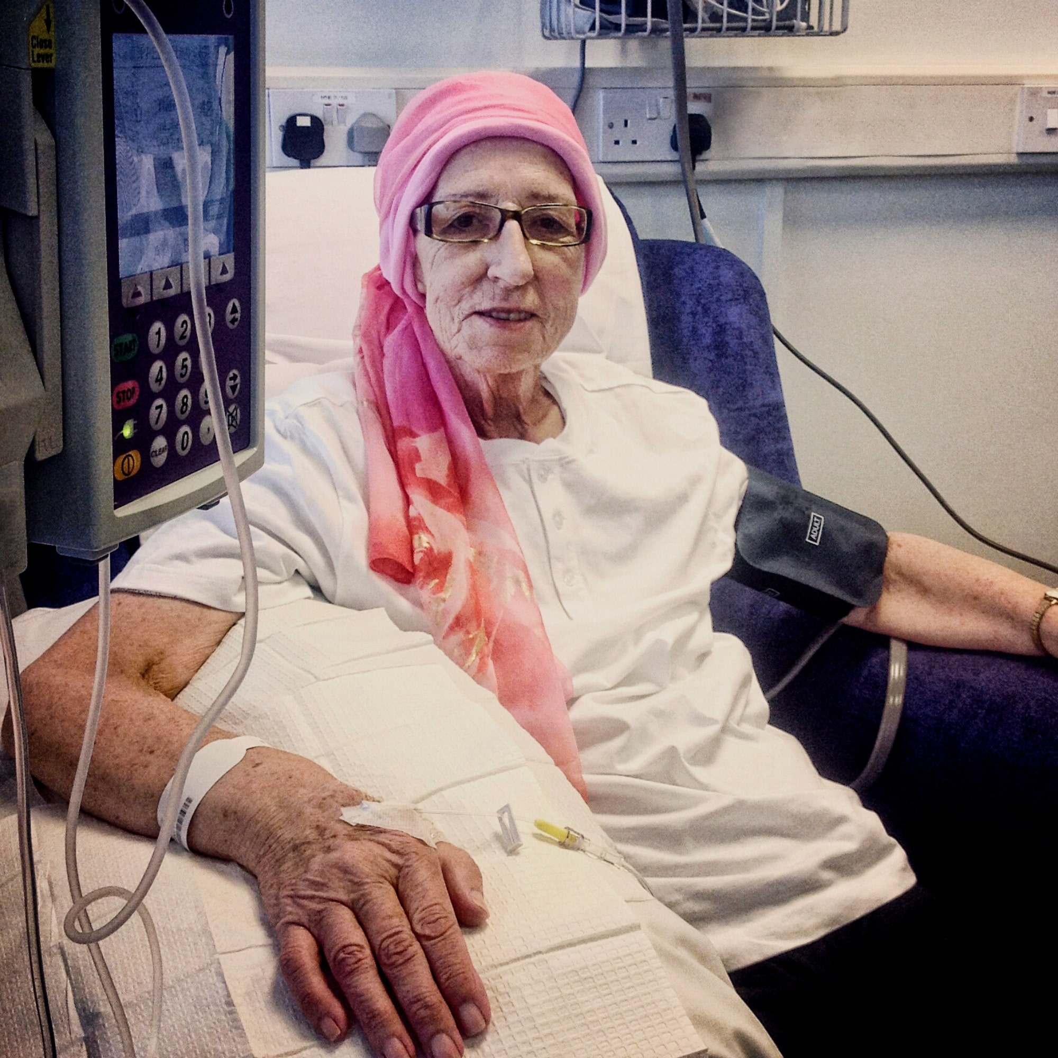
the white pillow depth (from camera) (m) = 1.52
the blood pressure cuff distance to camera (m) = 1.39
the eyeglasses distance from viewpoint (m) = 1.30
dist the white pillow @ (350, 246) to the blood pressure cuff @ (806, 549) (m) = 0.47
